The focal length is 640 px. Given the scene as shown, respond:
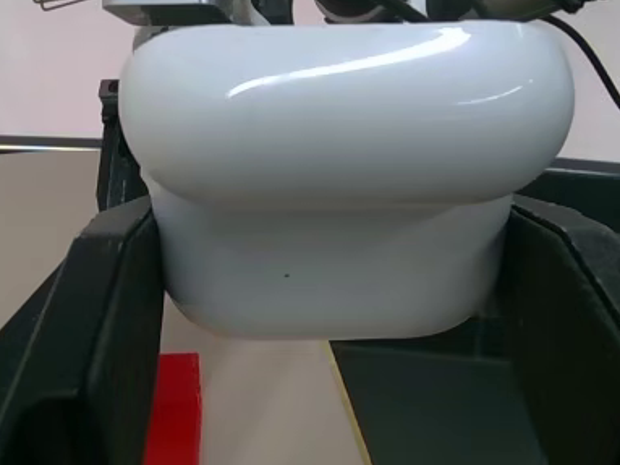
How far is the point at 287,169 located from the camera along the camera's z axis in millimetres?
74

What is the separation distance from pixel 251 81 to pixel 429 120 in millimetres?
21

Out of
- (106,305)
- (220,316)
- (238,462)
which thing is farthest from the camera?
(238,462)

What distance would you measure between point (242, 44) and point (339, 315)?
0.138ft

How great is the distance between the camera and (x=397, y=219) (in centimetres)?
8.8

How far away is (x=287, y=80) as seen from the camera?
0.236 feet

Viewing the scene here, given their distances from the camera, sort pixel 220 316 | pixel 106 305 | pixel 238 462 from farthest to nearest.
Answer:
pixel 238 462 → pixel 220 316 → pixel 106 305

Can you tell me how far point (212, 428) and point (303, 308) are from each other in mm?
248

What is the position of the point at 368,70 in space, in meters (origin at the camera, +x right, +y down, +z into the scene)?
(0.007, -0.019, 0.073)

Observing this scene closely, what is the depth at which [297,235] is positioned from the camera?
3.49 inches

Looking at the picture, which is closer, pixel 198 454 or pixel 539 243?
pixel 539 243

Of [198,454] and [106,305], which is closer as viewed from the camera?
[106,305]

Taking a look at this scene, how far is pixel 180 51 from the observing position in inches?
2.94

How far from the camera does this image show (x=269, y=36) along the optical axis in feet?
0.249

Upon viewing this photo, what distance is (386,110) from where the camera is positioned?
2.82 inches

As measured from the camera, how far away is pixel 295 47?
0.074 metres

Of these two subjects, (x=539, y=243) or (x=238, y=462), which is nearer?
(x=539, y=243)

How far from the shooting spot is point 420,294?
3.70 inches

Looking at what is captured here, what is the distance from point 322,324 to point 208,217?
0.080 feet

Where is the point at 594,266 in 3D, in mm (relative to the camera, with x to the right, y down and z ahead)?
(33, 4, 77)

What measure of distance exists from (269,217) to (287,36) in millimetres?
25

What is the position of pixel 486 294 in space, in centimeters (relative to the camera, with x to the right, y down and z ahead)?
(2.6, 0.9, 9.8)

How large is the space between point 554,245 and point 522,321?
0.044ft
